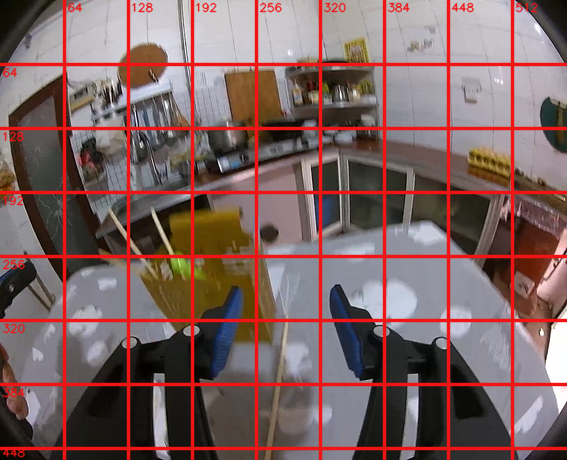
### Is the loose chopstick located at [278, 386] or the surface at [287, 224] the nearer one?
the loose chopstick located at [278, 386]

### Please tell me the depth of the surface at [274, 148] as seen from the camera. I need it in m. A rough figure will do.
1.2 m

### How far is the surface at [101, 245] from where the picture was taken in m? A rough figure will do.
1.2 m

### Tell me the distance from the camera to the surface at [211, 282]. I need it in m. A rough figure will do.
0.2 m

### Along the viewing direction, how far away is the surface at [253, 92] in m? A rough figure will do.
1.4 m

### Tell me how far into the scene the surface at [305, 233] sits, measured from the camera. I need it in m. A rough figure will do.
1.5 m

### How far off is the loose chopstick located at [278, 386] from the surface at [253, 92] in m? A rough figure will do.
1.8 m

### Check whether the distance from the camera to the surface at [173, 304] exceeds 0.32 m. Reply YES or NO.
NO

